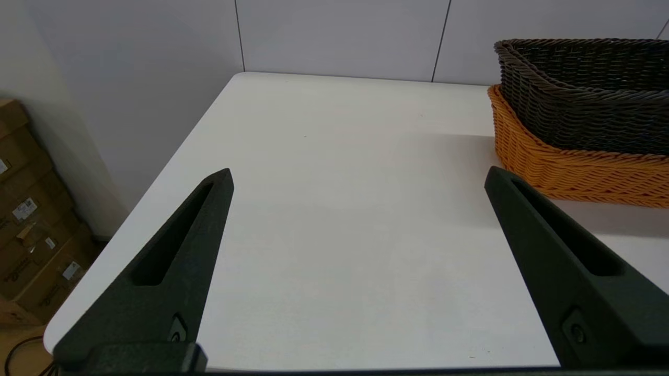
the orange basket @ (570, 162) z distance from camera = 388 millimetres
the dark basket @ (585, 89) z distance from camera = 357 millimetres
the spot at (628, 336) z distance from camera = 66 millimetres
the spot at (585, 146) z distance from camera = 396 millimetres
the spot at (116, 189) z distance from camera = 927 millimetres
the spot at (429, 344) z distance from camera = 295 millimetres
